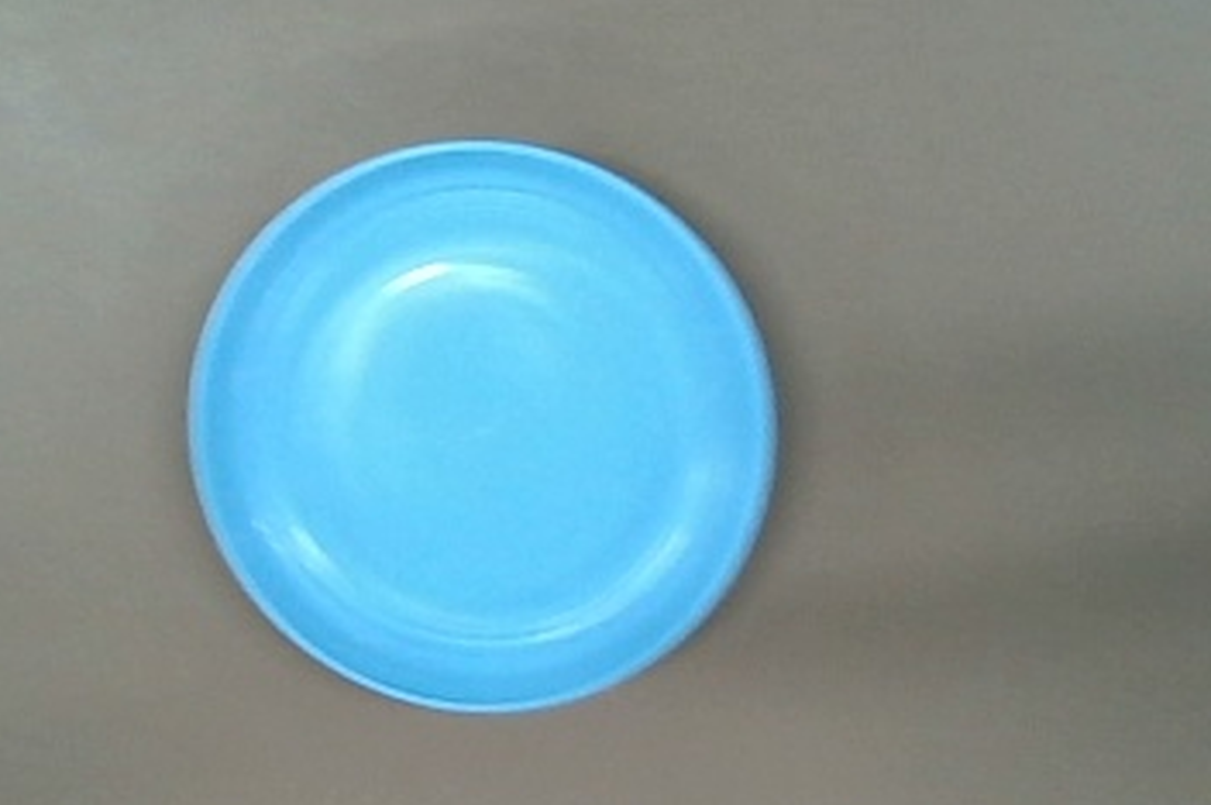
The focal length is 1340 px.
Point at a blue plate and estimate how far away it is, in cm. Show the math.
Location: (483, 435)
Edge pixels: (190, 426), (772, 426)
Apparent size = 772 - 190 = 582 px
Physical size ~ 20.0 cm
Depth = focal length * physical size / apparent size = 1340 * 20.0 / 582 = 46.0 cm
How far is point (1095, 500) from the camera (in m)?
0.458
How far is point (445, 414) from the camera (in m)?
0.469
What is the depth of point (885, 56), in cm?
43.2
